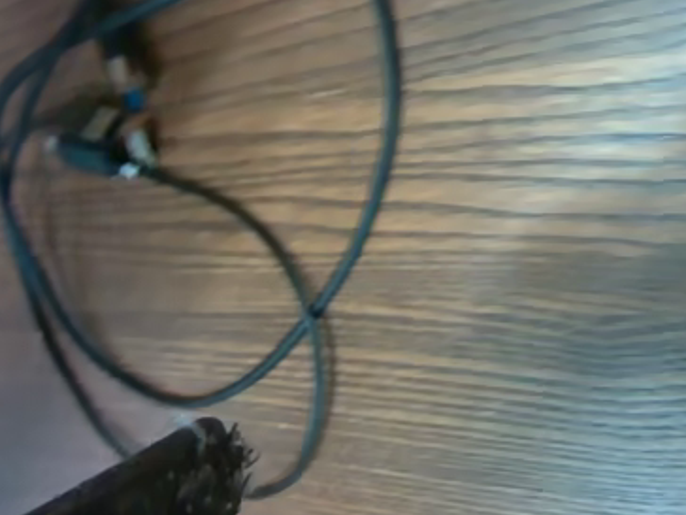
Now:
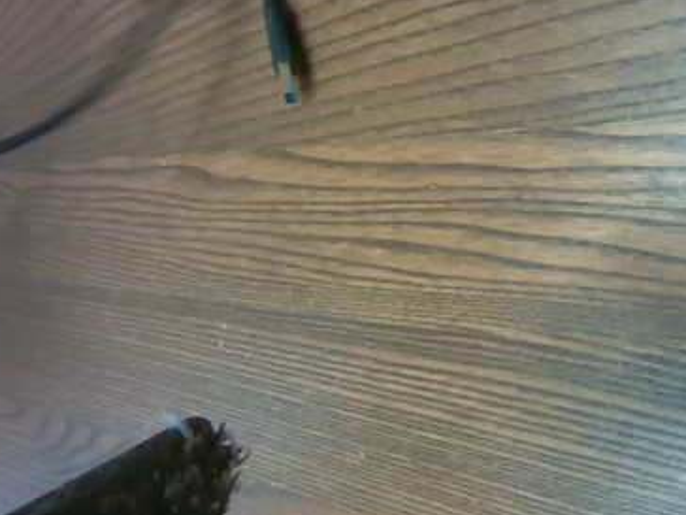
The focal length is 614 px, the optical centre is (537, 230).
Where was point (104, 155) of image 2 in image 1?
out of view
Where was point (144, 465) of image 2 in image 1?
on the gripper
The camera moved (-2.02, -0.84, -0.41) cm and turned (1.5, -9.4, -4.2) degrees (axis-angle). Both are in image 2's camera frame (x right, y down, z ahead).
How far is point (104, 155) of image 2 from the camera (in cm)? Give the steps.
In image 1: out of view, so can't triangulate
Estimated depth ≈ 33.1 cm
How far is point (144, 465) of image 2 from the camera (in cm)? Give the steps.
In image 1: it moves with the camera, so can't triangulate
Estimated depth ≈ 7.7 cm
